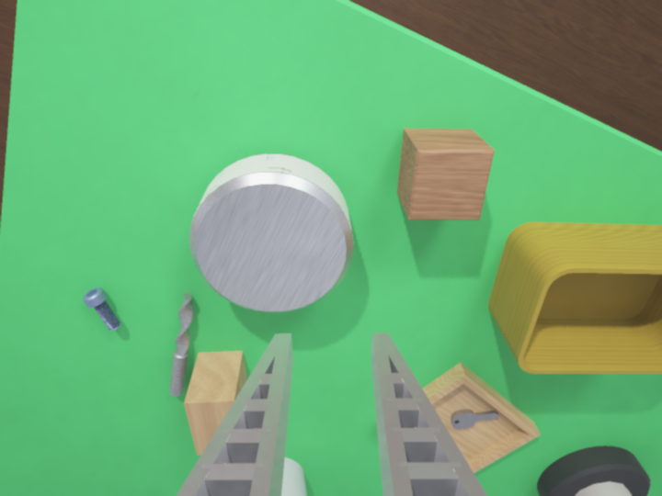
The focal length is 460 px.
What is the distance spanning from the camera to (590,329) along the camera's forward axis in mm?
302

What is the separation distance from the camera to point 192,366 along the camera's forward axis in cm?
32.1

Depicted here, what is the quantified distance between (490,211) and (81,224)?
237 millimetres

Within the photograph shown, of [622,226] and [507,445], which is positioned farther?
[507,445]

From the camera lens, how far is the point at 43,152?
23.9cm

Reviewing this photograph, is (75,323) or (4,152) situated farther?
(4,152)

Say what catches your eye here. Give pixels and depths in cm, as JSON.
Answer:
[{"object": "bin", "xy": [581, 303], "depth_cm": 30.4}, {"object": "tray", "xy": [484, 433], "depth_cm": 36.8}, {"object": "key", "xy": [470, 418], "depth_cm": 35.3}, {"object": "block", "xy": [443, 174], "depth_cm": 21.6}, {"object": "can", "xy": [272, 234], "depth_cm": 23.0}, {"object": "bolt", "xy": [101, 307], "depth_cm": 28.0}]

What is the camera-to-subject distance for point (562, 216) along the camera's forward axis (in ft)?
0.90

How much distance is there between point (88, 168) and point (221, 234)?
0.276 ft

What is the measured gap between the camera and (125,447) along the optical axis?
362mm

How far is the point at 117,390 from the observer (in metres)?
0.33

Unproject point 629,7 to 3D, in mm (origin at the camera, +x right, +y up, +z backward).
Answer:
(684, 551, -1049)

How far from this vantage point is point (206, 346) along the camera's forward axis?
312 millimetres

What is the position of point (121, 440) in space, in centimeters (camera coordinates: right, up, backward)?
(-16.3, -15.0, -35.7)

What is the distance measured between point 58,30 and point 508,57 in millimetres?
1098

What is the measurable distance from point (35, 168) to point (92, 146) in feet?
0.11

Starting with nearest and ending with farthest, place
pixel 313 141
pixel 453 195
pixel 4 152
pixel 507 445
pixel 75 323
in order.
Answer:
pixel 453 195
pixel 313 141
pixel 75 323
pixel 507 445
pixel 4 152

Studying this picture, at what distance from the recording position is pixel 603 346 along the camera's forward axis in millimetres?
288
